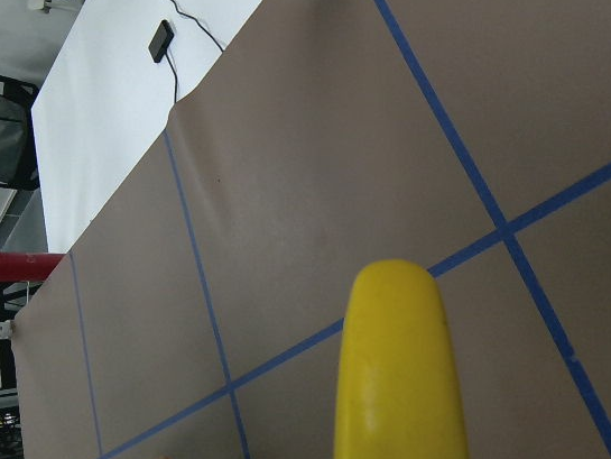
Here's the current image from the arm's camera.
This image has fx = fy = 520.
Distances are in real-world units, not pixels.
* **direct distance the spot at x=11, y=322–the spot at x=89, y=205:** 34.1 centimeters
* **distance camera to the spot at x=89, y=205:** 126.4 centimeters
* **farther from camera (the spot at x=108, y=433 vs the spot at x=11, y=322):** The spot at x=11, y=322
* **measured distance the spot at x=117, y=15 to the spot at x=211, y=253:** 79.3 centimeters
* **the spot at x=86, y=33 range from camera:** 132.6 centimeters
* **the spot at x=211, y=253 vs the spot at x=117, y=15 nearer camera:** The spot at x=211, y=253
* **camera range to the spot at x=294, y=115:** 58.6 centimeters
